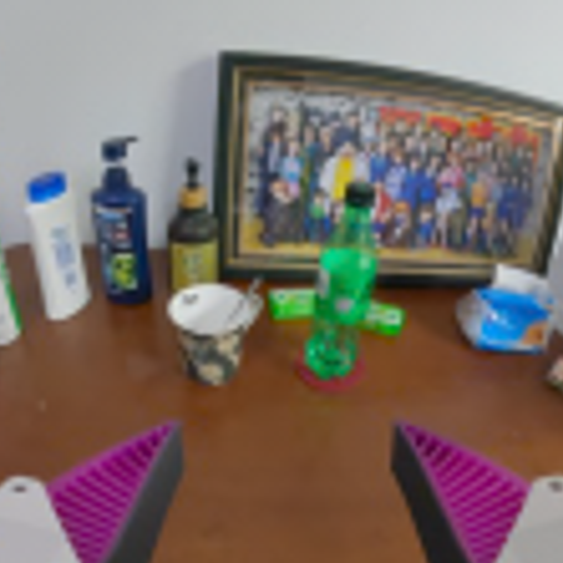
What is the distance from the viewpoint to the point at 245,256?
0.71 metres

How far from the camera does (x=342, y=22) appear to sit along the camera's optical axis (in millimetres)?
599

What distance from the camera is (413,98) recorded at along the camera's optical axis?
625mm

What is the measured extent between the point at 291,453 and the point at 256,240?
35.5 centimetres

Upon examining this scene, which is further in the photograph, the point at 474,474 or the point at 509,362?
the point at 509,362

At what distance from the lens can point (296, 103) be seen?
24.51 inches

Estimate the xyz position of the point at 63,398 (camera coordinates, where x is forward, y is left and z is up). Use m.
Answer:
(0.478, 0.263, -0.143)

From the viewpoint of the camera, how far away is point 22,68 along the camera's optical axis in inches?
23.10

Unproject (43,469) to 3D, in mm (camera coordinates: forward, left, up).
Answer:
(391, 253, -202)

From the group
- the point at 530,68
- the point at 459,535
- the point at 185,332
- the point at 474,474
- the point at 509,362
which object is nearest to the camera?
the point at 459,535

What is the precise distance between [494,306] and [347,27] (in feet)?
1.57

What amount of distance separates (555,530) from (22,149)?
0.84 metres

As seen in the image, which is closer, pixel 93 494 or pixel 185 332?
pixel 93 494

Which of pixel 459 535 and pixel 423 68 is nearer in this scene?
pixel 459 535

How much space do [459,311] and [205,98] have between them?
524 mm

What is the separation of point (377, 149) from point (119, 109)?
41.9cm

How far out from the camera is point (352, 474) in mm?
436

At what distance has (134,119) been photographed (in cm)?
65.8

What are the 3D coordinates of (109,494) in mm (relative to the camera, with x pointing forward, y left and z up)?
(106, 48, -59)

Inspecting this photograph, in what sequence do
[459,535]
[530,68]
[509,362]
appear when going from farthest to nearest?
[530,68] > [509,362] > [459,535]

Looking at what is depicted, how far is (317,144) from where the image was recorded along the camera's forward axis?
2.116 ft

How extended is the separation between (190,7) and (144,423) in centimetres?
58.4

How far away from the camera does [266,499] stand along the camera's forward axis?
1.326 ft
